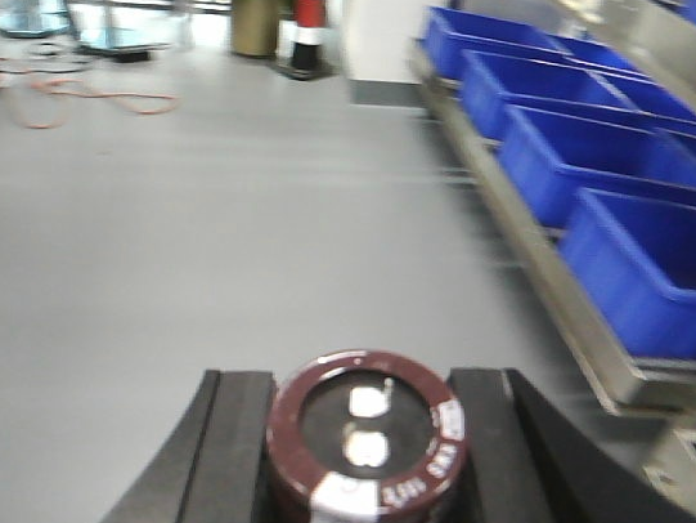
<question>Distance of the cylindrical capacitor at [363, 450] from camera < 0.7 feet?</question>
<answer>yes</answer>
<question>Tell me how far into the scene the shelf at [553, 304] sits, measured from the camera. In feet, please.</question>
<answer>4.6</answer>
<question>What depth does the camera see the surface at [479, 135] at? In feet, please.</question>
<answer>6.3</answer>
